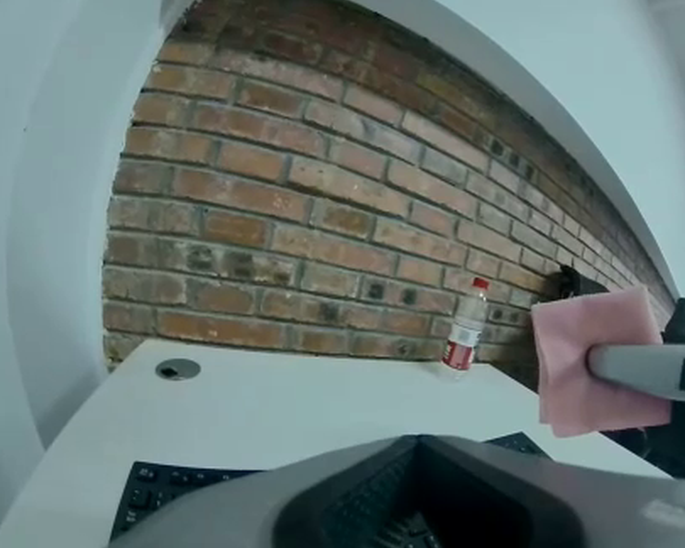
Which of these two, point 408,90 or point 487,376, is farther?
point 487,376

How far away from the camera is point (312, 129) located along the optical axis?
45.4 cm

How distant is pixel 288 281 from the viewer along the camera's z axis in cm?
47.7

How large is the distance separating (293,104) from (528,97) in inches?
19.69

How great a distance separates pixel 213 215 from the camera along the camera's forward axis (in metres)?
0.438

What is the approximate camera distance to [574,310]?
137 mm

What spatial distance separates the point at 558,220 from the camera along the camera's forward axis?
2.038 feet

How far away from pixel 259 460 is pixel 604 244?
128.7 cm

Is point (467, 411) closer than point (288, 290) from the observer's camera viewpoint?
Yes

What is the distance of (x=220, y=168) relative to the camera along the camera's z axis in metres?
0.431

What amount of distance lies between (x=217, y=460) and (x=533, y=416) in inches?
19.99

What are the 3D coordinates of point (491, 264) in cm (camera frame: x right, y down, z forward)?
(37.2, -3.4, 57.8)

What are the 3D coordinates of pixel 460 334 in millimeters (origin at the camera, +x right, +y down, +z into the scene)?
(230, 116, 454)

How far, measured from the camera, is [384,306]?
1.723 feet

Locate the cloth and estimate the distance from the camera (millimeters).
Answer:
[577, 356], 126 millimeters

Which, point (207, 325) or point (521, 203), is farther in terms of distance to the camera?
point (521, 203)

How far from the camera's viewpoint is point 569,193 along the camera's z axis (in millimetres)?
618

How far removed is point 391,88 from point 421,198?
236 mm
